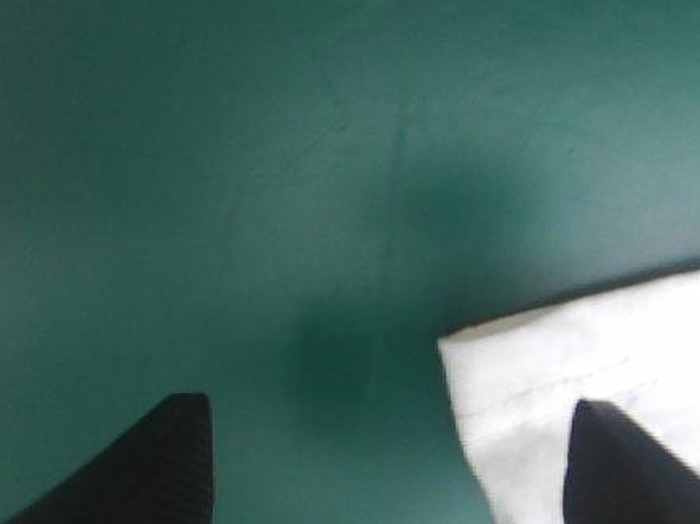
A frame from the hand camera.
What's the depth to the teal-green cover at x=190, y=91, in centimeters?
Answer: 16.2 cm.
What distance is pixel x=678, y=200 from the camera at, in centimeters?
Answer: 15.3 cm.
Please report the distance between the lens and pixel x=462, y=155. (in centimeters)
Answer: 15.7 cm.
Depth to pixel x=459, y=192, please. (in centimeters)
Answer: 15.8 cm.
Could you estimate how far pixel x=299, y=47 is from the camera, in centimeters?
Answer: 15.8 cm.
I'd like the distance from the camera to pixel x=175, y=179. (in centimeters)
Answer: 16.5 cm.
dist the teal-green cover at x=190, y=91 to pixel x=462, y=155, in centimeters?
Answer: 5.7 cm.
